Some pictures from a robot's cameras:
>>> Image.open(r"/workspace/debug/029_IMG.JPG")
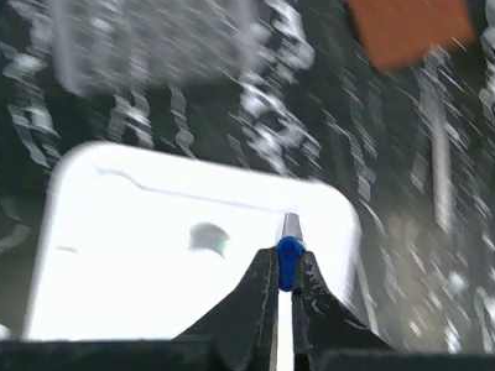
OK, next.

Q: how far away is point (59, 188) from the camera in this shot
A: 33.3 cm
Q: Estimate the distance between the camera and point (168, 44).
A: 36.7 cm
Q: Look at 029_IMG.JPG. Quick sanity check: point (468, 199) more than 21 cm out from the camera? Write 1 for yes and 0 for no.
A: 1
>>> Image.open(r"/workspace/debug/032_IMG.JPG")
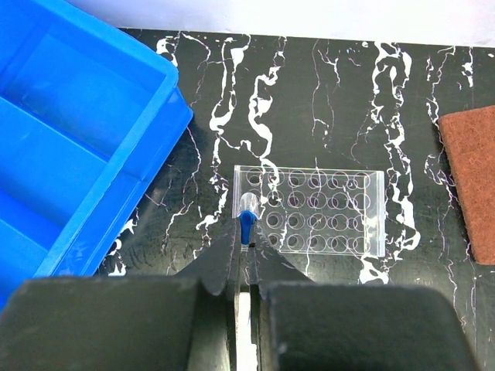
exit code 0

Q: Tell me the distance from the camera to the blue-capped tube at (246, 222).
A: 13.8 cm
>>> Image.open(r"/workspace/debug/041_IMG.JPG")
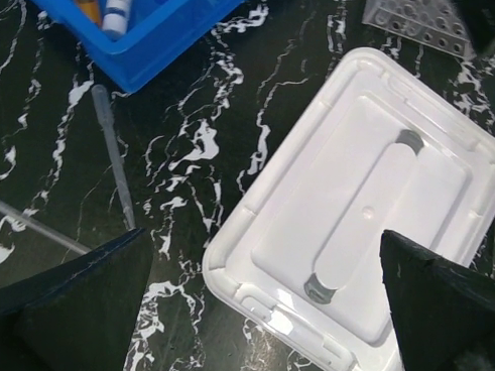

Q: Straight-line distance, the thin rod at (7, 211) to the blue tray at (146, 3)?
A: 23.0 cm
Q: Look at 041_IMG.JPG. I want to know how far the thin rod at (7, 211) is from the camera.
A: 34.5 cm
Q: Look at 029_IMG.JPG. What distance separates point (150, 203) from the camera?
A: 35.3 cm
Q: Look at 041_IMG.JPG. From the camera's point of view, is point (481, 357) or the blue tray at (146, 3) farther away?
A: The blue tray at (146, 3)
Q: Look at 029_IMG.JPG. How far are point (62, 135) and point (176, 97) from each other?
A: 8.4 cm
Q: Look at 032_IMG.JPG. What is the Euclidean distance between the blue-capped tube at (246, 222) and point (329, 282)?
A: 6.6 cm
